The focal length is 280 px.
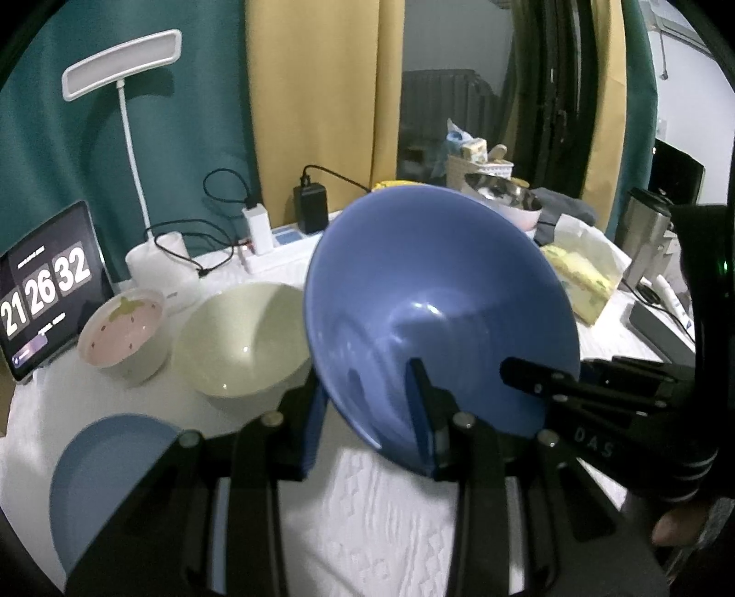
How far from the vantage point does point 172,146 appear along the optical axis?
275 mm

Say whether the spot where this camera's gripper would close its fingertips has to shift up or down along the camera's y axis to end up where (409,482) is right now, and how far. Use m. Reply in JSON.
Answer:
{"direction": "down", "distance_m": 0.094}

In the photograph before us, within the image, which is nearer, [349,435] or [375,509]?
[375,509]

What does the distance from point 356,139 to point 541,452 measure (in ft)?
1.429

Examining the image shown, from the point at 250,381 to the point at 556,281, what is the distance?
0.847 ft

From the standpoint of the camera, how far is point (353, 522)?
14.1cm

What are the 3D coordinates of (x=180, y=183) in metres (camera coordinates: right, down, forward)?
(-0.263, -0.161, 0.314)

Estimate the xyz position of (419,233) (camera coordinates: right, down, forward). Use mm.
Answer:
(36, -42, 186)

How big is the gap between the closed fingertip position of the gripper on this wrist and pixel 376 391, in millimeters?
35

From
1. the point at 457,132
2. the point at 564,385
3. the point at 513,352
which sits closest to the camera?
the point at 564,385

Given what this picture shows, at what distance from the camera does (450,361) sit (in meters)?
0.189

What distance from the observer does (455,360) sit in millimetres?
189

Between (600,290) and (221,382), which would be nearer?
(221,382)

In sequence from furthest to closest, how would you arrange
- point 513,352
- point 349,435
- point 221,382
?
point 221,382 → point 349,435 → point 513,352

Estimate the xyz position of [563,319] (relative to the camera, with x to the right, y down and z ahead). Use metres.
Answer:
(0.128, 0.015, 0.150)

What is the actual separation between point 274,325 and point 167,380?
0.424ft

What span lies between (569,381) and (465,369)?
0.281 ft

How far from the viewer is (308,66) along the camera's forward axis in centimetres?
27.5

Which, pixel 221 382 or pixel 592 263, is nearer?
pixel 221 382

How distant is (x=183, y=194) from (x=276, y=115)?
17.4cm

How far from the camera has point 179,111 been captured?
0.831 ft

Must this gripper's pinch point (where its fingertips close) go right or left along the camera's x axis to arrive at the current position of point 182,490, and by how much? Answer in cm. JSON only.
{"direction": "left", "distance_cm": 4.6}

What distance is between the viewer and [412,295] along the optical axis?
0.666 ft

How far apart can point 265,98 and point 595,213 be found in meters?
0.567

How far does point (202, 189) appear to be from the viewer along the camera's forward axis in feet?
1.129

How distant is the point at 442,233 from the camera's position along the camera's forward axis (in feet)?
0.622

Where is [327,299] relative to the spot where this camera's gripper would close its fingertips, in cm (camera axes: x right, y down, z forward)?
(-1.9, -3.3, 0.7)
